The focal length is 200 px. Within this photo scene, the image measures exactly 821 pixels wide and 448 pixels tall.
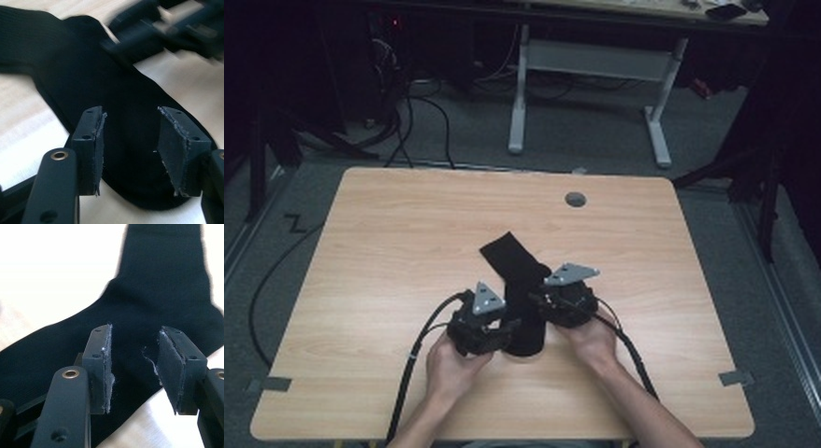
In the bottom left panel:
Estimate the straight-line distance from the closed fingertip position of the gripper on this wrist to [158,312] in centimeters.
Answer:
4.3

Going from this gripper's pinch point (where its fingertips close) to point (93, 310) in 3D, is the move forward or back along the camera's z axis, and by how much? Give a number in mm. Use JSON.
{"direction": "forward", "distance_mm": 41}

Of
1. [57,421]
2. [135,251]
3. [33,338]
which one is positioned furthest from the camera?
[135,251]

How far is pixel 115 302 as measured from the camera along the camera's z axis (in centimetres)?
15.4

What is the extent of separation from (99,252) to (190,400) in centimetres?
17.0

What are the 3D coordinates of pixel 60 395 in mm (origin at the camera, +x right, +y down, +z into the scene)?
(-15, 17, 58)

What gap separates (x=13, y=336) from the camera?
5.88 inches

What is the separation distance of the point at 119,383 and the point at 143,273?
99 mm

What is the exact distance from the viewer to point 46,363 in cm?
12.3

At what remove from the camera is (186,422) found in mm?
120

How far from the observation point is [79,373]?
6.8 centimetres

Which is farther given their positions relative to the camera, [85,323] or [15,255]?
[15,255]

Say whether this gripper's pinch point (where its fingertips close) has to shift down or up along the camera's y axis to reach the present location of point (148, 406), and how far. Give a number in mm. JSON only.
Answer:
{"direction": "down", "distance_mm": 35}

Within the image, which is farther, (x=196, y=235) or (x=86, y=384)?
(x=196, y=235)

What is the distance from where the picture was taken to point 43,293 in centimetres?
17.0

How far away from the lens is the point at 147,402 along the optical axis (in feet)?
0.39

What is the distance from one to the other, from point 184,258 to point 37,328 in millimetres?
138

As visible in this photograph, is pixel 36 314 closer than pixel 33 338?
No

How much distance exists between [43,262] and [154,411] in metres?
0.16

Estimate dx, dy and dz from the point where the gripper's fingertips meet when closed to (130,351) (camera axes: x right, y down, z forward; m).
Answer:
(-0.001, 0.003, 0.014)

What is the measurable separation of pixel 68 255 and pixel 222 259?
0.15 metres

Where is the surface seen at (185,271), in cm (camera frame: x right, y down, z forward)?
(6.3, -5.5, 17.1)

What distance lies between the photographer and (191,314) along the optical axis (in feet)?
0.47

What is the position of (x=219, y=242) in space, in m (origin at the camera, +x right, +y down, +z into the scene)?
(0.115, -0.100, 0.210)

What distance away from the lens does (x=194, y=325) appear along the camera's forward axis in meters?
0.14

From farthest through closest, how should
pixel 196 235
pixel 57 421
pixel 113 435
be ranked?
pixel 196 235 → pixel 113 435 → pixel 57 421
